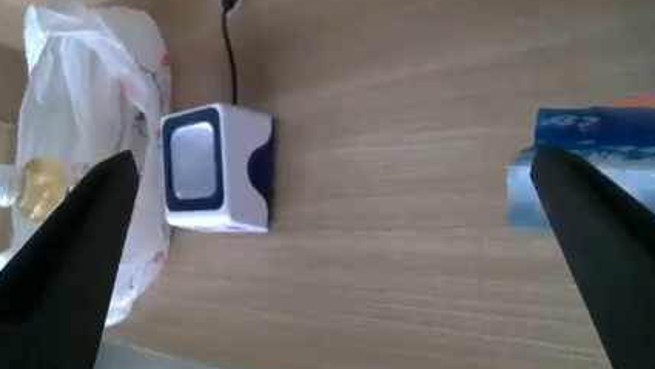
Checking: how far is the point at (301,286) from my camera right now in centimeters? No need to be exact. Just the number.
47

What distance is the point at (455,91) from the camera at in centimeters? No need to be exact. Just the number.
42

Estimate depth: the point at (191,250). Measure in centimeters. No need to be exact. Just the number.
57

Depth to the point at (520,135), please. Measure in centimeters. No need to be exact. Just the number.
38

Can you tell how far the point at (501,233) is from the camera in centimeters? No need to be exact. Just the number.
38

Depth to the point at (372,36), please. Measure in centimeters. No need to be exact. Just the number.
47

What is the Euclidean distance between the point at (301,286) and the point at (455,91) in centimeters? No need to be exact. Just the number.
22

